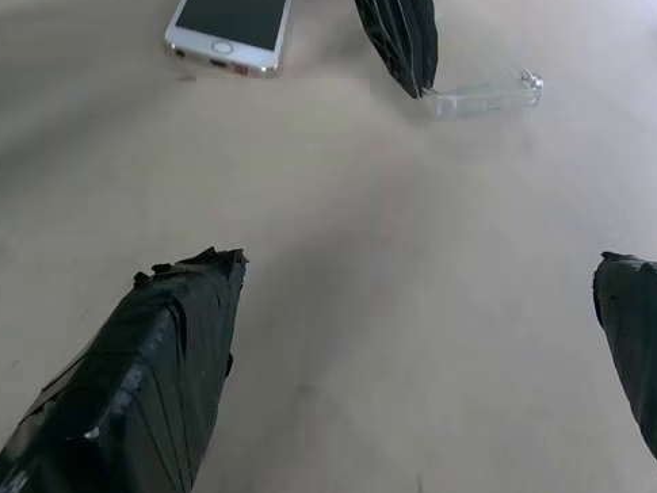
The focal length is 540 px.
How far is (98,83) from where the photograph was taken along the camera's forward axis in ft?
0.74

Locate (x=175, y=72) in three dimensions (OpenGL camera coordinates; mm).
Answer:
(-69, 79, -243)

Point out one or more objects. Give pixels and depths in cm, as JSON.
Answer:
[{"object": "phone case", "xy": [485, 95], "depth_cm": 27.7}, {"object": "smartphone", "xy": [232, 6], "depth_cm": 27.3}]

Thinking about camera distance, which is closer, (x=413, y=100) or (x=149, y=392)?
(x=149, y=392)

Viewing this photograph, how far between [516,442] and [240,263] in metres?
0.12

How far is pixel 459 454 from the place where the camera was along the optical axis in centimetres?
16.3

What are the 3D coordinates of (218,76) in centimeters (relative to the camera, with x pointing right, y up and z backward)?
(-5.0, 7.9, -24.8)

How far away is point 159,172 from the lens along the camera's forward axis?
0.21 metres

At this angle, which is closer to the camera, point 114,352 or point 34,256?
point 114,352

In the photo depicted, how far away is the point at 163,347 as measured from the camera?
0.07m

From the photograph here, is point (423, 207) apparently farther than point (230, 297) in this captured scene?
Yes

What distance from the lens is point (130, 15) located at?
26.0 centimetres

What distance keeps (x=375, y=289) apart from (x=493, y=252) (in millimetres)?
56

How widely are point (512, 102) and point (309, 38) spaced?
113mm

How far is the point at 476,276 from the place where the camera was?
0.21 metres

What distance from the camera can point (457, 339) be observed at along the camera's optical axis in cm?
18.8

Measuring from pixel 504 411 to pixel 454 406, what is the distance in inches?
0.69

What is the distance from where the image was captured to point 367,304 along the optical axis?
19.0 centimetres
